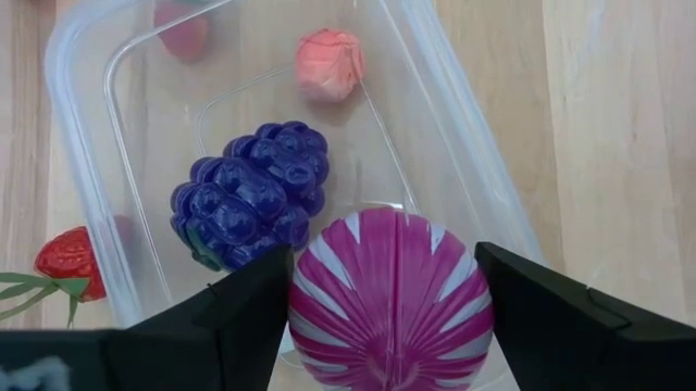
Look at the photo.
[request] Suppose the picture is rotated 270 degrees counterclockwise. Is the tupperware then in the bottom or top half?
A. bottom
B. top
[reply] B
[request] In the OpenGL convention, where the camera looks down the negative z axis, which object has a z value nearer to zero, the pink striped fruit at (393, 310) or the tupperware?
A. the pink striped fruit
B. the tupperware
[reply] A
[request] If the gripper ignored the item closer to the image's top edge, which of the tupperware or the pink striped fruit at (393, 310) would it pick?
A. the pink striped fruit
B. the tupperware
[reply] A
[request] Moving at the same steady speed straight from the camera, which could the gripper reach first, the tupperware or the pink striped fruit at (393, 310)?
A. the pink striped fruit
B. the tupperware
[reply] A
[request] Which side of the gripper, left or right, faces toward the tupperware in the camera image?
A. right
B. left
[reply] B
